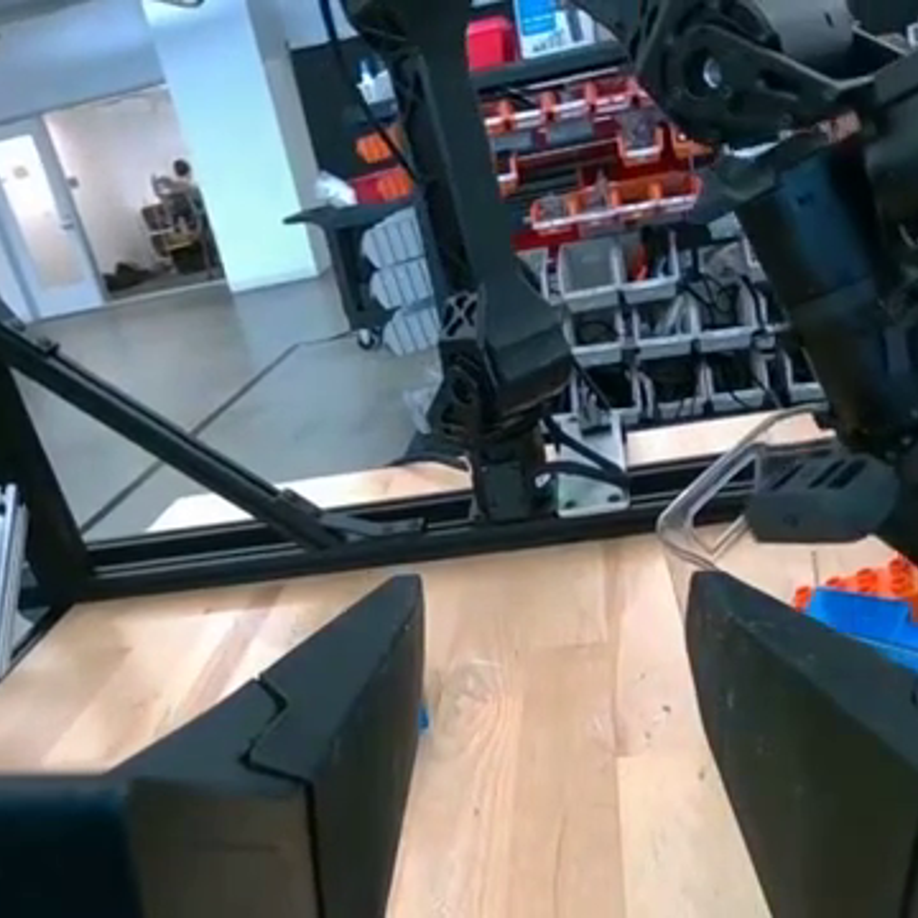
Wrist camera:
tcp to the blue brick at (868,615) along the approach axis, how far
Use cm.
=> 19.6 centimetres
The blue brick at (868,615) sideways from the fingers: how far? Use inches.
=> 5.9 inches to the right
